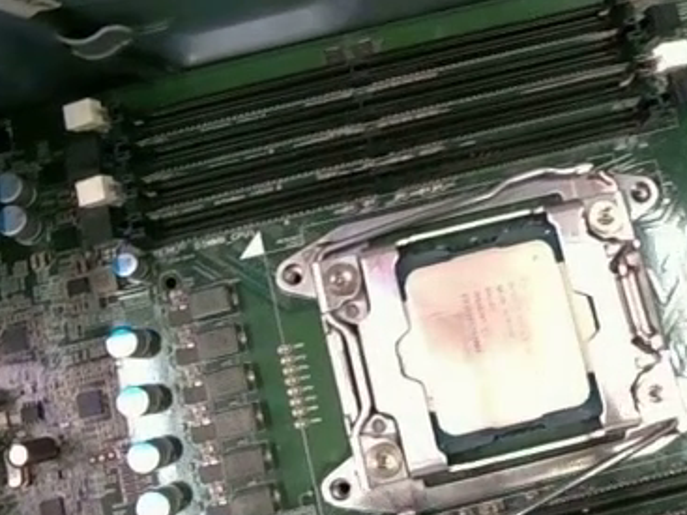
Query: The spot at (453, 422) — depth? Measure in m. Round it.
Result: about 0.18 m
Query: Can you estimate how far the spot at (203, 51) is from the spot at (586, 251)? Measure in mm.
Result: about 116 mm
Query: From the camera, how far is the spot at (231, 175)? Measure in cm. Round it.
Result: about 20 cm
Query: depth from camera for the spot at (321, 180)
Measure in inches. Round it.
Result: about 8 in
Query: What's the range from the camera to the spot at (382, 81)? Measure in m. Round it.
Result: about 0.20 m
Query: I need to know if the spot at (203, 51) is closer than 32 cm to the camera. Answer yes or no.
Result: yes
